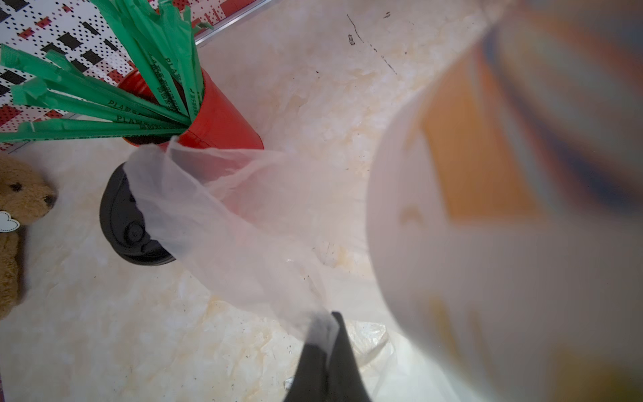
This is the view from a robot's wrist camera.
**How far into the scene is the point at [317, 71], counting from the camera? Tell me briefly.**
39.0 cm, roughly.

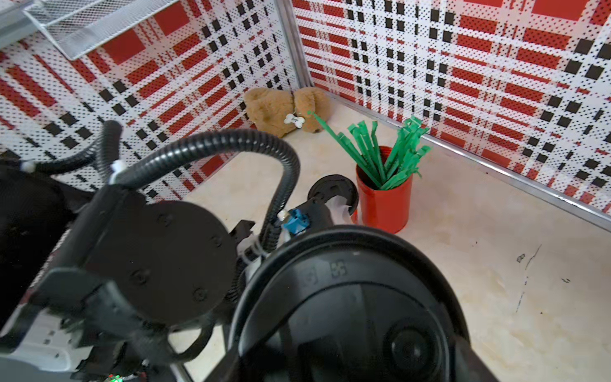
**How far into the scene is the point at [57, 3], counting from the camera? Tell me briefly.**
49.6 cm, roughly.

